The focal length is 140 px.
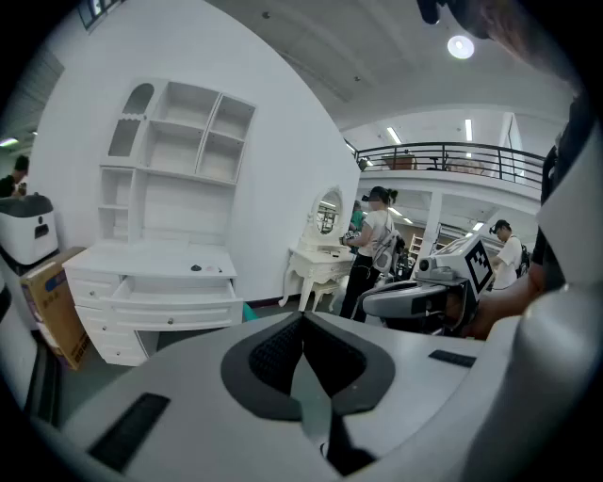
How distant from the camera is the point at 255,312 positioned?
1.47 metres

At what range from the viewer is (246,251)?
4.383ft

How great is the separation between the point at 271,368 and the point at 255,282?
153.8cm

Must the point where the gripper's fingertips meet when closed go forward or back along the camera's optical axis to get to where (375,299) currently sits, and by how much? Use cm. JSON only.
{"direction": "forward", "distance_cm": 3.8}

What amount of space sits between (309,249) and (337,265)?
0.36 meters

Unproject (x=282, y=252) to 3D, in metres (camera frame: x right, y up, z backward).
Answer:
(-0.195, -0.126, -1.580)

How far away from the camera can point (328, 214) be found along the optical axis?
1.89 meters

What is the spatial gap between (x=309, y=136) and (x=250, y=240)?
132.7 centimetres

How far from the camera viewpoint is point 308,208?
1639 mm

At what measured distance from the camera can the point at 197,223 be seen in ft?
3.35

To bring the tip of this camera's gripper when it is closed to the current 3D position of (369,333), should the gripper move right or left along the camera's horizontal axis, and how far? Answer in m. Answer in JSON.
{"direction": "right", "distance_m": 0.029}

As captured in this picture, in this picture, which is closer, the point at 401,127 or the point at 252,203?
the point at 252,203

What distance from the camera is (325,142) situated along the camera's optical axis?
1537mm

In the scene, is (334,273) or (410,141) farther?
(410,141)

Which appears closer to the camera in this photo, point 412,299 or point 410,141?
point 412,299

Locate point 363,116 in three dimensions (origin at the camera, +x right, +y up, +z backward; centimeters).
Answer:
(170.5, 337.2, -289.8)

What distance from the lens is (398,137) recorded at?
3314 millimetres

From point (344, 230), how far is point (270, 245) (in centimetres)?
115.4

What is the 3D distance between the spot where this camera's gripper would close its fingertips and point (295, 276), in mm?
1608

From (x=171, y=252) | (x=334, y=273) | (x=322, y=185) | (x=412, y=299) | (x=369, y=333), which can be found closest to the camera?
(x=369, y=333)

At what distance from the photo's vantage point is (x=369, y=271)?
1.21 meters

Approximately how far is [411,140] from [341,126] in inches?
87.35

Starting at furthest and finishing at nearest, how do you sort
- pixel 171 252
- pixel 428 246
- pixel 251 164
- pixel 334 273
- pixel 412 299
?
pixel 428 246
pixel 334 273
pixel 251 164
pixel 171 252
pixel 412 299

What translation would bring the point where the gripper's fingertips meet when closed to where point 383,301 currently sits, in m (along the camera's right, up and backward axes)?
(0.089, -0.016, -0.033)

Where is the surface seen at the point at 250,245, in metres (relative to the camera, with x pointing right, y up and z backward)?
(-0.481, -0.036, -1.344)

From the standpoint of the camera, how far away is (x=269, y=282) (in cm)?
158.4

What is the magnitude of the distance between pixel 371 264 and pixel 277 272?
100.7 centimetres
